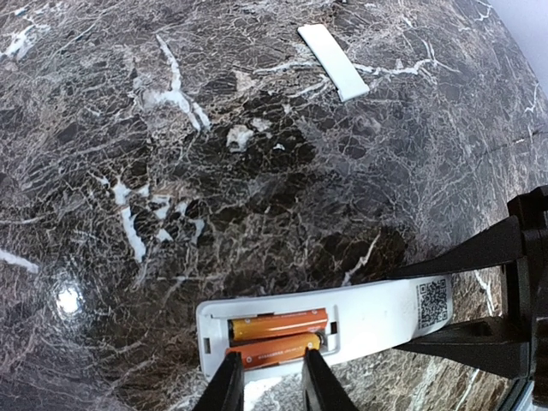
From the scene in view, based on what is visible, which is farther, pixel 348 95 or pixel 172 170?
pixel 348 95

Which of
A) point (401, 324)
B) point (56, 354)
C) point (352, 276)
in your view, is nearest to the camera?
point (56, 354)

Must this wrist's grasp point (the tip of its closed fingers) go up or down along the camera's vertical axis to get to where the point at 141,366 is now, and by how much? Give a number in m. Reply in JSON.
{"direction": "down", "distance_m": 0.022}

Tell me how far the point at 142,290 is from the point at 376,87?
0.641ft

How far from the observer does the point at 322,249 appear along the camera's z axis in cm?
15.4

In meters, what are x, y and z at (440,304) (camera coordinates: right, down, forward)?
(0.103, 0.058, 0.146)

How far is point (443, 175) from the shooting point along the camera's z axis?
7.70 inches

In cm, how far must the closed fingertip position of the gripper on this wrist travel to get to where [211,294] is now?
5.1

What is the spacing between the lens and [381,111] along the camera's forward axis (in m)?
0.186

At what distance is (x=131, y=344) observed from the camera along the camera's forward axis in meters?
0.117

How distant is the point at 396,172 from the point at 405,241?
0.045 m

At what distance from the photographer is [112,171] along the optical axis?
0.422ft

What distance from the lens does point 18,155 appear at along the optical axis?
113mm

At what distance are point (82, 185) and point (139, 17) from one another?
0.111m

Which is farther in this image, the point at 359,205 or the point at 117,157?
the point at 359,205

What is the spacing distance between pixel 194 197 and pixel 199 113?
4.5cm

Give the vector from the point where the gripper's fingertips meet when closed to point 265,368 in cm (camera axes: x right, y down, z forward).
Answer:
(-0.3, 1.4, 1.8)

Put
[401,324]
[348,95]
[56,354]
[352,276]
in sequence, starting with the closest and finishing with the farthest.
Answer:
[56,354]
[401,324]
[352,276]
[348,95]

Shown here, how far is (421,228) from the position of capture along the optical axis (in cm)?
17.9

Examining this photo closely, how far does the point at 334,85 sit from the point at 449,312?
6.35 inches

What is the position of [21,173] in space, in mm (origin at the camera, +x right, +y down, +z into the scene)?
(-125, -17, 113)

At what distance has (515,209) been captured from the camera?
0.122 m

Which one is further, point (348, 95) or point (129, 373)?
point (348, 95)

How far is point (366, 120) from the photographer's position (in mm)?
180

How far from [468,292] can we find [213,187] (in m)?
0.204

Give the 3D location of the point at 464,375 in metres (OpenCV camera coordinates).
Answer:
(0.161, 0.137, 0.174)

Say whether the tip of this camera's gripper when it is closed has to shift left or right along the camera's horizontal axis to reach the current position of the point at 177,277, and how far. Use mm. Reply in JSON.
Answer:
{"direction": "left", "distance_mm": 44}
